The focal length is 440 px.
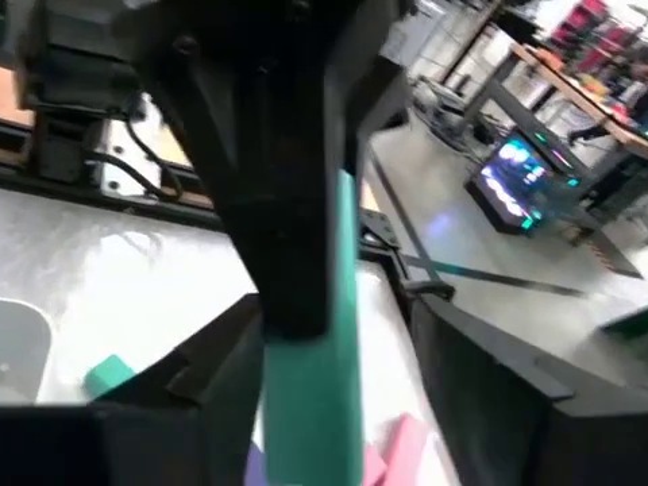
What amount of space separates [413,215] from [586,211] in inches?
62.78

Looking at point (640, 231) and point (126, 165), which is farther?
point (640, 231)

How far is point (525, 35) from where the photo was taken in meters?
3.425

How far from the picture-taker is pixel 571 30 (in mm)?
3500

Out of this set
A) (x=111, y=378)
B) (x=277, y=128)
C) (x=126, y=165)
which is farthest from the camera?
(x=126, y=165)

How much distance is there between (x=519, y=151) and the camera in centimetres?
302.1

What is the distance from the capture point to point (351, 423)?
4.32 inches

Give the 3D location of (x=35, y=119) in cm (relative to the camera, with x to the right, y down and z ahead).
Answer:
(-23.3, -10.0, 33.5)

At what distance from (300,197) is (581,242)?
3998mm

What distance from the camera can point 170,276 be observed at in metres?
0.377

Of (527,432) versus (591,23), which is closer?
(527,432)

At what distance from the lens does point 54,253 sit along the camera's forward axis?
33.4 cm

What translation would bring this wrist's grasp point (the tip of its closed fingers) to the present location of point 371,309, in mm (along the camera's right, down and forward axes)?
(48, 54, 371)

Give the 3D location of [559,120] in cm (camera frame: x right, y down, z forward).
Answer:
(172.9, -90.0, 334.2)

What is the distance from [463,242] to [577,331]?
2.533 feet

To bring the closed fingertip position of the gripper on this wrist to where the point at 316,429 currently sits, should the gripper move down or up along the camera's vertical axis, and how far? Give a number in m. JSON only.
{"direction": "down", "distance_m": 0.028}

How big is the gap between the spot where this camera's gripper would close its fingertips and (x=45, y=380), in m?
0.180

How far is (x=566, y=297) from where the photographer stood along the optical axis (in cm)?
274.0

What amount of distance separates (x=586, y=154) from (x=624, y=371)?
4.316ft

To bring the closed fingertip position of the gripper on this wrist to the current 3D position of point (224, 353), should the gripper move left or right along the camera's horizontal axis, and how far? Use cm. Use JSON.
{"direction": "left", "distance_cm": 1.9}

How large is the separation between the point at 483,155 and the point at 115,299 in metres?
3.794

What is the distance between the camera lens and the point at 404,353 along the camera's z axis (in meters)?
0.462

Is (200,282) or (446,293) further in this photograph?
(446,293)

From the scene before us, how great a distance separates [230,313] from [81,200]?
34.8 cm

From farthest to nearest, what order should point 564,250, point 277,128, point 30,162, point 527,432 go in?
1. point 564,250
2. point 30,162
3. point 277,128
4. point 527,432

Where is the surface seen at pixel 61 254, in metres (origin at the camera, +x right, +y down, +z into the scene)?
(-0.211, 0.009, 0.336)

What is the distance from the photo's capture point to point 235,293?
40.1cm
